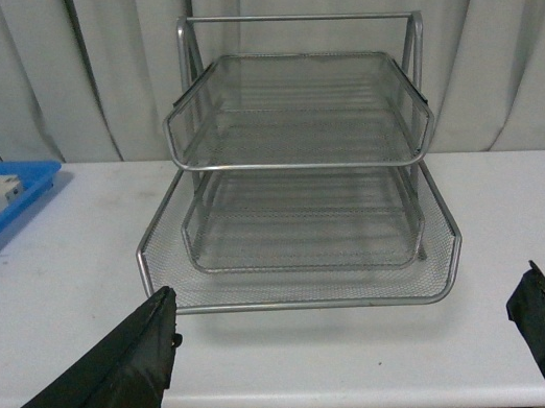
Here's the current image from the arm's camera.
Can you tell how far the point at (469, 8) is from the camera? Use a full sentence.

Measured from the camera, the point at (469, 8) is 23.0 inches away.

Say whether the point at (385, 245) sits closer to the lens than the point at (98, 77) does. Write 1 for yes and 0 for no.

1

In terms of distance to the camera, which is greater: the point at (51, 242) or the point at (476, 388)? Use a full sentence.

Between the point at (476, 388) and the point at (51, 242), the one that lies farther from the camera is the point at (51, 242).

